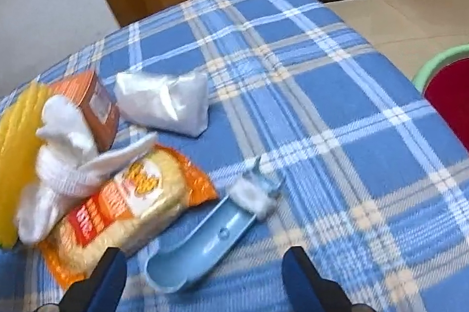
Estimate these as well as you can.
<question>After a vertical flip of this frame, where would the orange carton seen at (83, 89) appear: right or left?</question>
<answer>left</answer>
<question>Which way does the snack pack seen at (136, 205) travel if it's shoved outward, away from the photo's middle, left or right?</question>
<answer>left</answer>
<question>Gust hitting the snack pack on its outward-facing side: would it move right or left in the photo?</question>
<answer>right</answer>
